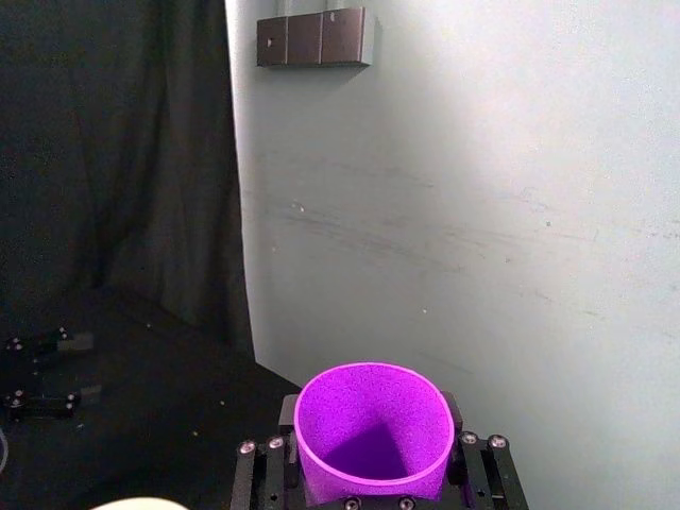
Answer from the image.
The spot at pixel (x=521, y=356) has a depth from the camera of 697 mm.
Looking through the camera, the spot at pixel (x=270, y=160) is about 955 mm away.
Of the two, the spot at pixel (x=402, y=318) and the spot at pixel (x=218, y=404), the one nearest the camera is the spot at pixel (x=218, y=404).
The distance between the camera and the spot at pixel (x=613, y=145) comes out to 559 mm.
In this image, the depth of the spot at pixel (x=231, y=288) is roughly 968 mm.
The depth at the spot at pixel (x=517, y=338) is 694 mm.
